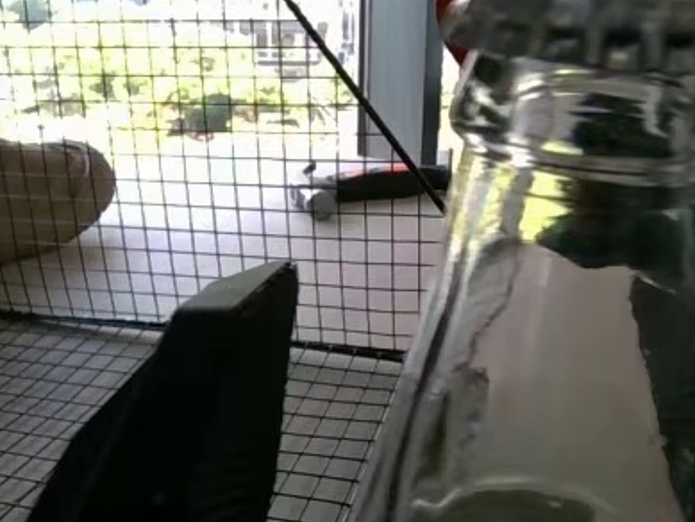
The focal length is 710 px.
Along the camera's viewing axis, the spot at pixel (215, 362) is 74mm out.
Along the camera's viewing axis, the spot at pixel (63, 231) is 506mm out.
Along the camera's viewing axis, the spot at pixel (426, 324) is 86mm out.
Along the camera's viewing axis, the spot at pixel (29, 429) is 307mm out.
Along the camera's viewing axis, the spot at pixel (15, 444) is 297mm out.
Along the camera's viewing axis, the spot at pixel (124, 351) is 371mm out.
